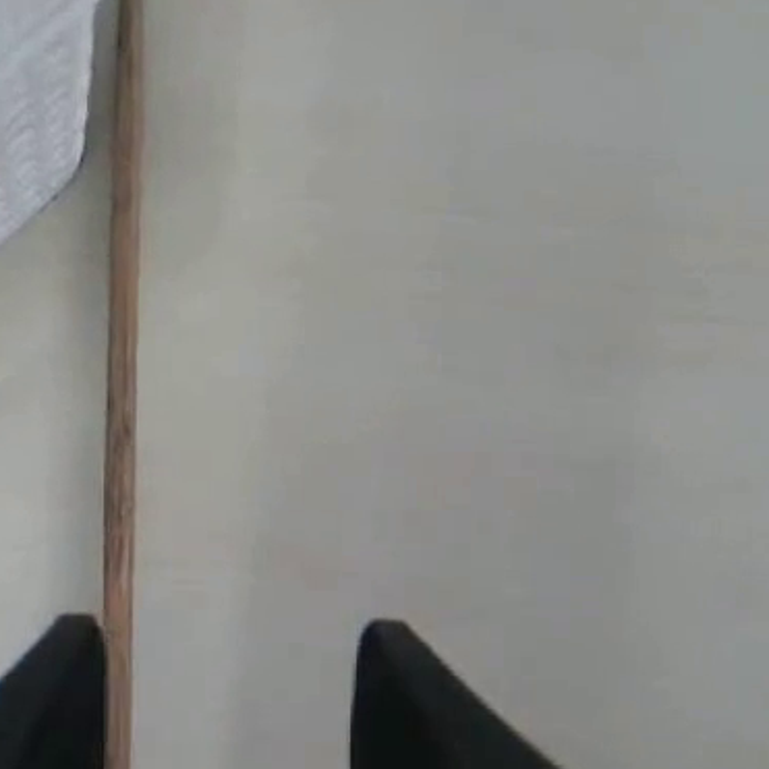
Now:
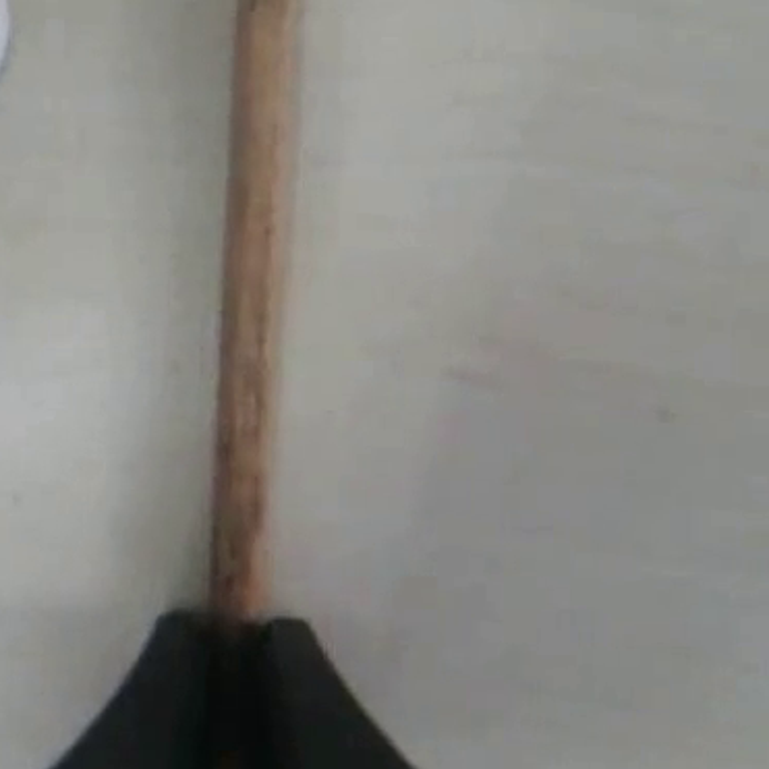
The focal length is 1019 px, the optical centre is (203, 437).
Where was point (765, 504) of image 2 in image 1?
[418, 344]
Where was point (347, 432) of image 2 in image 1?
[233, 321]
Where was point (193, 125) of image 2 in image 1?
[158, 192]
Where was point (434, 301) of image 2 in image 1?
[266, 262]
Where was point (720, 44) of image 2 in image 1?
[366, 158]
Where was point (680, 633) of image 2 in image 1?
[392, 407]
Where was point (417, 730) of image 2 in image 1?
[279, 466]
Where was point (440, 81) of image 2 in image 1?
[259, 173]
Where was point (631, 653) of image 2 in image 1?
[372, 419]
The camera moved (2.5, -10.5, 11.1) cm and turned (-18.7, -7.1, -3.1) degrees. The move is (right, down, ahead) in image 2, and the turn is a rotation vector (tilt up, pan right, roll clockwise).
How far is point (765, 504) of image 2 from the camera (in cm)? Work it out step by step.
In image 1: (418, 344)
Lens distortion: small
With the camera's turn undone = (418, 344) rotated by (18.7, 7.1, 3.1) degrees = (596, -8)
Disparity in y = -8 − 504 = -512 px
Pixels from centre = -8 − 437 = -445 px
Depth = (focal length × move down − pixels from centre × move ahead) / disparity = (1019 × (-10.5) − (-445) × 11.1) / (-512) = (-10699.5 − (-4939.5)) / (-512) = -5760 / (-512) = 11.2 cm
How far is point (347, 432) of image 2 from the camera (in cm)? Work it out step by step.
In image 1: (233, 321)
Lens distortion: small
With the camera's turn undone = (233, 321) rotated by (18.7, 7.1, 3.1) degrees = (388, -41)
Disparity in y = -41 − 432 = -473 px
Pixels from centre = -41 − 437 = -478 px
Depth = (focal length × move down − pixels from centre × move ahead) / disparity = (1019 × (-10.5) − (-478) × 11.1) / (-473) = (-10699.5 − (-5305.8)) / (-473) = -5393.7 / (-473) = 11.4 cm
